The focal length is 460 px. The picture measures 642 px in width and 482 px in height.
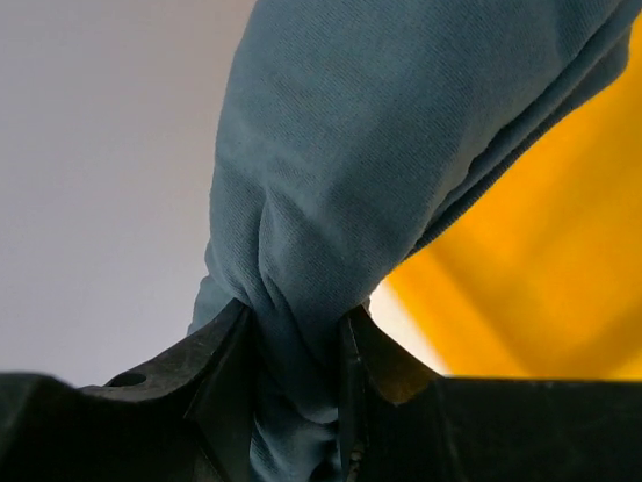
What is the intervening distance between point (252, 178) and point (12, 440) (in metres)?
0.093

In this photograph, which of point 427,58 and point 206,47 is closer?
point 427,58

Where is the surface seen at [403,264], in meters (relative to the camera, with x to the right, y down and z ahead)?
(0.058, 0.016, 0.322)

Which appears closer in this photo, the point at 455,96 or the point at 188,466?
the point at 188,466

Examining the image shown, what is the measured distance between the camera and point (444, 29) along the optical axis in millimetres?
94

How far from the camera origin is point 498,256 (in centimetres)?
31.9

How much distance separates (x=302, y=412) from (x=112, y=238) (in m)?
0.245

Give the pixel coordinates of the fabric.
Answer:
(398, 139)

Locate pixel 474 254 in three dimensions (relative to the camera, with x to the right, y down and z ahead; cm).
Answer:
(11.0, 1.0, 33.0)

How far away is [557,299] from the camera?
0.290 m

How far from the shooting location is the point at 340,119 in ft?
0.331

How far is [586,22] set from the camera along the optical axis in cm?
10.4

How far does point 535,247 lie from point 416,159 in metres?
0.235

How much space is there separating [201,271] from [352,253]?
1.002 ft

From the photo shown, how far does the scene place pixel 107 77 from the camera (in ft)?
0.813

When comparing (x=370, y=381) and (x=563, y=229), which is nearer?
(x=370, y=381)

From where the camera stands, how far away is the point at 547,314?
0.293 meters

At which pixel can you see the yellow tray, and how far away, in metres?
[561, 267], 0.291 metres

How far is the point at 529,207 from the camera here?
1.012 feet
